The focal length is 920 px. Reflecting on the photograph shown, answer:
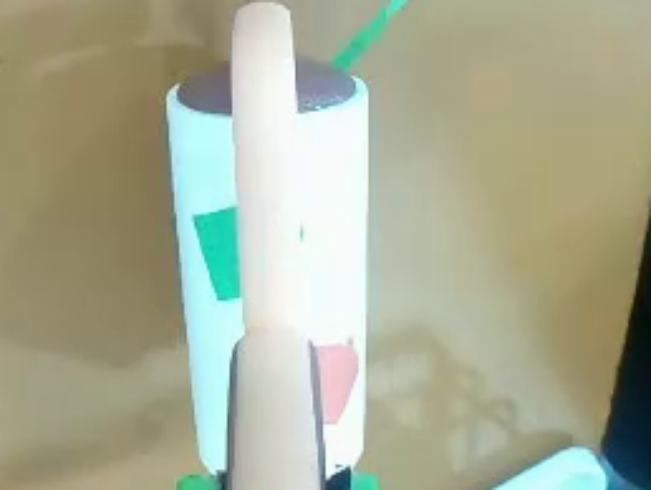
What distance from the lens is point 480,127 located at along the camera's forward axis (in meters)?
0.300

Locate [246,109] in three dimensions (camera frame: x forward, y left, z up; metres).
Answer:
(0.167, 0.015, 0.025)

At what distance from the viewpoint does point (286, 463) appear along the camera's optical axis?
0.134 meters

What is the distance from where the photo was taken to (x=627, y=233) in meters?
0.379

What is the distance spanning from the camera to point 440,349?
337mm

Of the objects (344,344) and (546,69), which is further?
(546,69)

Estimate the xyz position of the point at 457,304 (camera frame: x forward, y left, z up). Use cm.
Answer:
(33.2, -4.9, -2.1)

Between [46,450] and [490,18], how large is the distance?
0.190 meters

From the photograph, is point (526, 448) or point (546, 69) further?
point (526, 448)

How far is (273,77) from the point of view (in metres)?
0.169

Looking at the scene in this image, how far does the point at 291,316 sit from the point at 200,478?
0.035 m

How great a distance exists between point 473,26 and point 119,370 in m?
0.150

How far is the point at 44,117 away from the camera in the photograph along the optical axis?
21.3 centimetres

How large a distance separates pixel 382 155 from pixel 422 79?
2.6cm

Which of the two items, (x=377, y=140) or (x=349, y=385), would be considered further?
(x=377, y=140)

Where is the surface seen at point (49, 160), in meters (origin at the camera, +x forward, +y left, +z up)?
(0.219, 0.068, 0.021)

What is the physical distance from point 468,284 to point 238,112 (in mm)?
180

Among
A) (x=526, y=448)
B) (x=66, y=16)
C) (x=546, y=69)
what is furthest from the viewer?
(x=526, y=448)

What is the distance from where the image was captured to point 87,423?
25.9 cm

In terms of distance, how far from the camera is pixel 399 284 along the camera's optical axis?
1.017 feet

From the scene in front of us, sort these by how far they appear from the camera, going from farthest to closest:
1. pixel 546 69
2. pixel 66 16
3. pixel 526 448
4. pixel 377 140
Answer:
pixel 526 448, pixel 546 69, pixel 377 140, pixel 66 16

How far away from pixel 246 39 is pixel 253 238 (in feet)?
0.127

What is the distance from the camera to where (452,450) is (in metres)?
0.372
